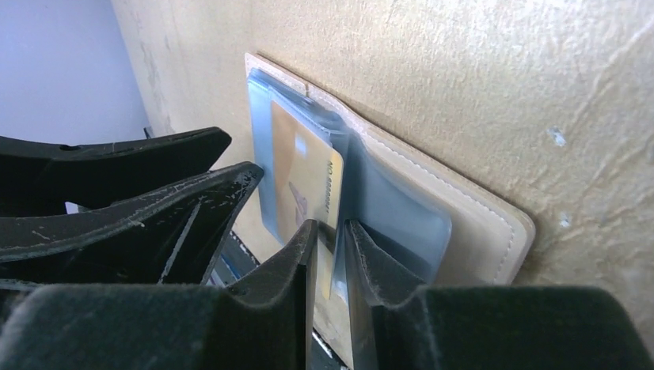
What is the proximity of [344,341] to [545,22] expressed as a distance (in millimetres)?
193

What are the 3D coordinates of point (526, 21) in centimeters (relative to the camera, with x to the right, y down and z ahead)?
(4.2, -3.4, 7.0)

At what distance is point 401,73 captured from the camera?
4.05 inches

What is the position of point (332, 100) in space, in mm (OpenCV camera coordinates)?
(2, -33, 132)

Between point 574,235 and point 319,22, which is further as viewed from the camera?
point 319,22

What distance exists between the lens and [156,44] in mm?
382

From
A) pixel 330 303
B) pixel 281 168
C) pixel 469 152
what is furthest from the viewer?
pixel 330 303

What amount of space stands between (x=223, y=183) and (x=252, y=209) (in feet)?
0.349

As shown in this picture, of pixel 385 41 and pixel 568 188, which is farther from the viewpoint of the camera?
pixel 385 41

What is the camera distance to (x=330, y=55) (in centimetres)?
12.9

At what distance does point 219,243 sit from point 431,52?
141 mm

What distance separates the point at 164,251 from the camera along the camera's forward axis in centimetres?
16.4

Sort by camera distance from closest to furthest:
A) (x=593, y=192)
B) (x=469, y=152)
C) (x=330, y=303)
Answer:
(x=593, y=192) < (x=469, y=152) < (x=330, y=303)

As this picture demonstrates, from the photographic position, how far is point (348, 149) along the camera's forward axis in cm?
12.7

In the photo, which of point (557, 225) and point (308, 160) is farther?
point (308, 160)

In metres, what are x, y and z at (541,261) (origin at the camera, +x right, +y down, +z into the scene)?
(0.054, 0.019, 0.084)

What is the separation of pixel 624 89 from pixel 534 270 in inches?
1.85

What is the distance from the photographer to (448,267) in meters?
0.110

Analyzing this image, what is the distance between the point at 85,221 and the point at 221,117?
5.74 inches

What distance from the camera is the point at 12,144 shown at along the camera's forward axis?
16.6cm

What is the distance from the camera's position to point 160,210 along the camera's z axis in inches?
6.07

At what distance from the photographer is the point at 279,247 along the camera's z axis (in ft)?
0.824

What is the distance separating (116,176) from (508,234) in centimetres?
18.8
